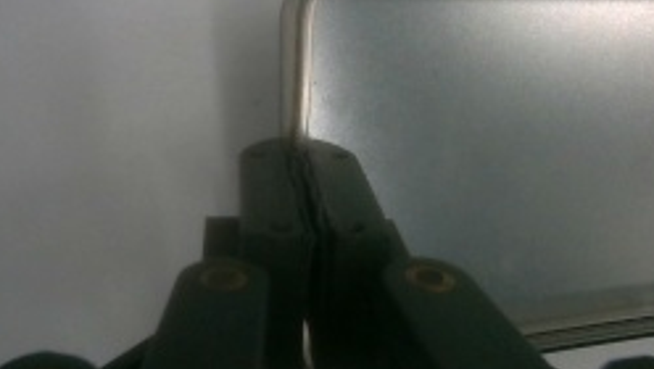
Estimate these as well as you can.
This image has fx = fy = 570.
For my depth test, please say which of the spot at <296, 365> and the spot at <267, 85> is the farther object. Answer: That's the spot at <267, 85>.
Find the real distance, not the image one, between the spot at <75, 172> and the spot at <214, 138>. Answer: Looks like 31 mm.
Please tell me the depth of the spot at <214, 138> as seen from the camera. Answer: Around 124 mm.
